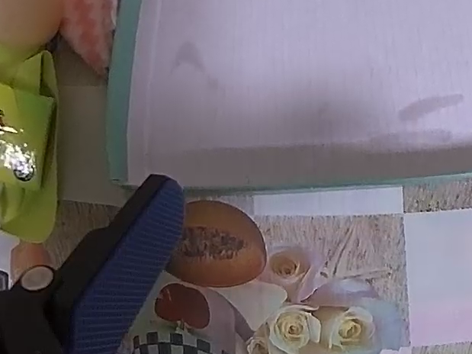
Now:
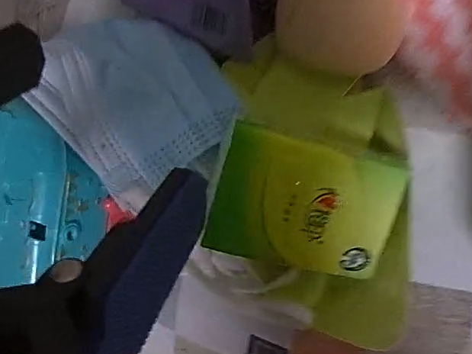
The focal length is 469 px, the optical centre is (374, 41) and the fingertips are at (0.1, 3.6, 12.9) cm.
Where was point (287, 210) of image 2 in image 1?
out of view
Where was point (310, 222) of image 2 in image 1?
out of view
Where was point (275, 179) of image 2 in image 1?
out of view
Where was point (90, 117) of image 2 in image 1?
out of view
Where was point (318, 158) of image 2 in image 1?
out of view
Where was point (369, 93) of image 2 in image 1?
[37, 55]
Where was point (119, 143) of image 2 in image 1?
out of view
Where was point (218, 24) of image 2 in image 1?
out of view
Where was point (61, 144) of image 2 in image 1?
out of view
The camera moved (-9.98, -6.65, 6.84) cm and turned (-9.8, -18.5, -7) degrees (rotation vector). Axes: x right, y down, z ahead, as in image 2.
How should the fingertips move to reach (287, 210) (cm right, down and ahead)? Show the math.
In image 1: out of view, so can't triangulate
Estimated depth ≈ 14.2 cm
Right of the camera ≈ -2.8 cm
Down from the camera ≈ 5.4 cm
Offset = (right, down, depth) − fingertips = (-2.8, 5.4, 14.2) − (0.1, 3.6, 12.9) = (-2.9, 1.8, 1.3) cm
If I closed now, would that point be between the fingertips? no
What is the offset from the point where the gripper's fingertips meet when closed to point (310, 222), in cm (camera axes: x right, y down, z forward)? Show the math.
In image 1: out of view, so can't triangulate
Estimated depth ≈ 14.5 cm
Right of the camera ≈ -2.1 cm
Down from the camera ≈ 5.9 cm
Offset = (right, down, depth) − fingertips = (-2.1, 5.9, 14.5) − (0.1, 3.6, 12.9) = (-2.2, 2.3, 1.6) cm
If I closed now, would that point be between the fingertips? no
